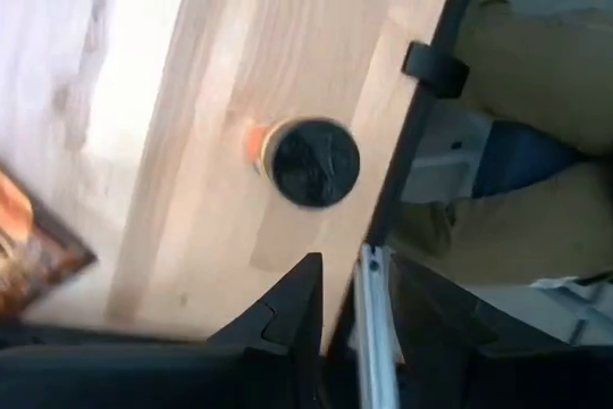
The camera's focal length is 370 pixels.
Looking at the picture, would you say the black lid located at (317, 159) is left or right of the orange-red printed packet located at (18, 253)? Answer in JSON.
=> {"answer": "right"}
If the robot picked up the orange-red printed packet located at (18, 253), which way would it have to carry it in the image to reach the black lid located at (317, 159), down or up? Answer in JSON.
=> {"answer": "up"}
